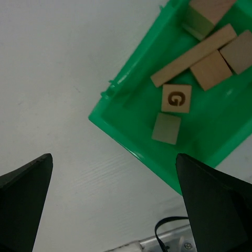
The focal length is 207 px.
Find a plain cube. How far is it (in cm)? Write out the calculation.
Position in the image: (166, 127)
Endpoints: (163, 142), (170, 115)
Apparent size = √((170 - 163)² + (142 - 115)²) = 28 px
Actual size ≈ 3.4 cm
Distance from the camera = focal length · actual size / apparent size = 207 · 3.4 / 28 = 25.1 cm
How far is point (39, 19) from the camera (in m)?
0.269
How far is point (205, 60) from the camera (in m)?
0.205
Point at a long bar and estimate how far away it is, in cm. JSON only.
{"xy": [192, 55], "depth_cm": 20.7}
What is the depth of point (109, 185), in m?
0.302
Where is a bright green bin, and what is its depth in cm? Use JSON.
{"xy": [123, 112], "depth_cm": 26.0}
